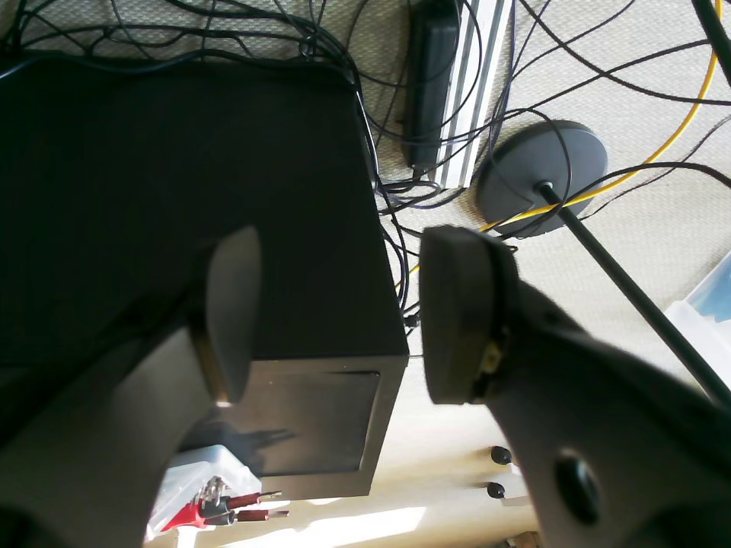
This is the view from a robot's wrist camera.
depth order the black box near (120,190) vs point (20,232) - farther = The black box near (120,190)
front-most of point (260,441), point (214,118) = Point (260,441)
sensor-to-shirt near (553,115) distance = Not in view
